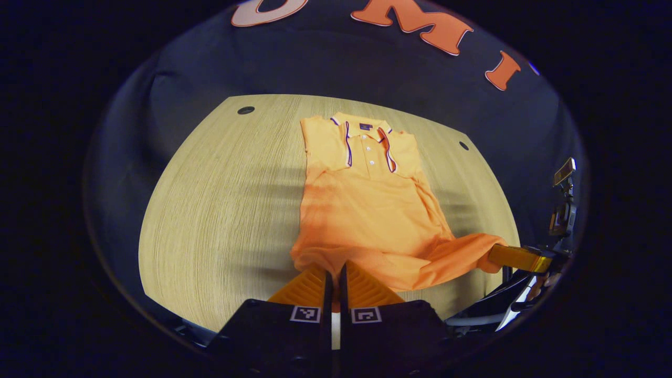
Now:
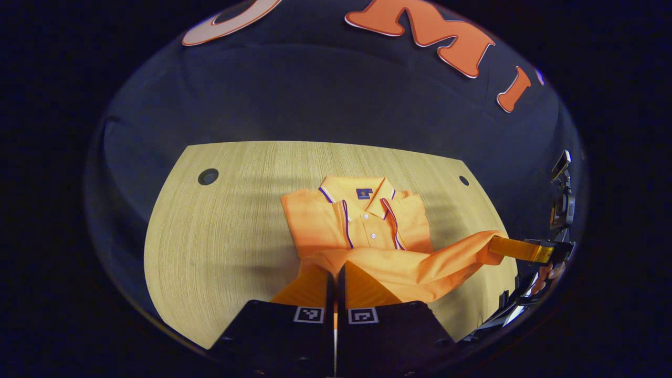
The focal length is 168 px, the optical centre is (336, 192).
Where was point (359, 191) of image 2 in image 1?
[361, 124]
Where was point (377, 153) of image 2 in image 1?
[381, 109]
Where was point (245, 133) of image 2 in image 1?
[278, 87]
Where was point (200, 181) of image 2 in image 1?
[239, 112]
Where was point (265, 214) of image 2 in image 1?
[287, 128]
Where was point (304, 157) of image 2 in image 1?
[322, 104]
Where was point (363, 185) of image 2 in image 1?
[365, 122]
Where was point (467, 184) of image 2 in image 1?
[467, 149]
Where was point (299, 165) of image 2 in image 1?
[317, 108]
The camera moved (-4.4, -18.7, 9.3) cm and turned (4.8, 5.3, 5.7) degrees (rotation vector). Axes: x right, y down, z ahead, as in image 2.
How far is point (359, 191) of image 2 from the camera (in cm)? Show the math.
Same point in image 1: (361, 124)
Lens distortion: too large to triangulate
Estimated depth ≈ 40.1 cm
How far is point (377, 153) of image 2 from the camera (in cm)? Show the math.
Same point in image 1: (381, 109)
Lens distortion: too large to triangulate
Estimated depth ≈ 52.1 cm
